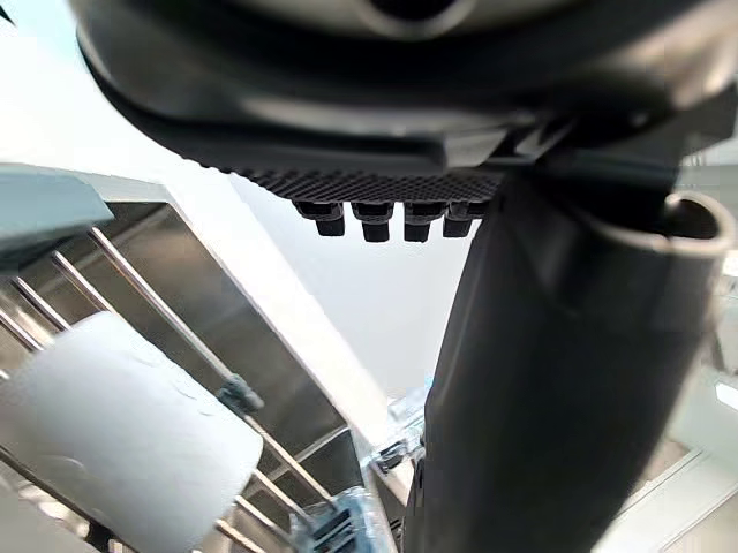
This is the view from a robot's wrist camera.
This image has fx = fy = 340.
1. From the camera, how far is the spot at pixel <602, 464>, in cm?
around 5.4 cm
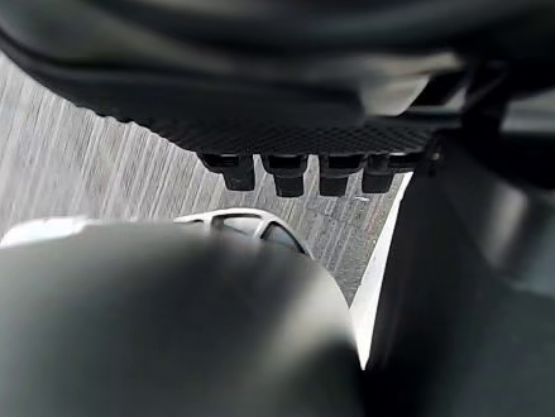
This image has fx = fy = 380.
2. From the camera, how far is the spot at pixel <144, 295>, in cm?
around 7.3 cm
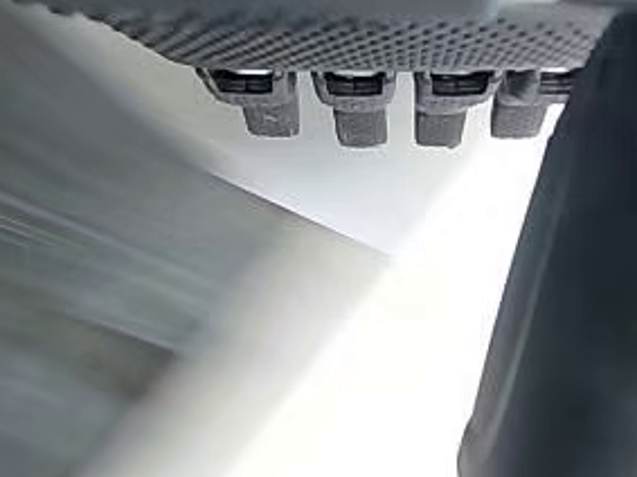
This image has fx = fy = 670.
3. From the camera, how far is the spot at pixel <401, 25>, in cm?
around 6.5 cm
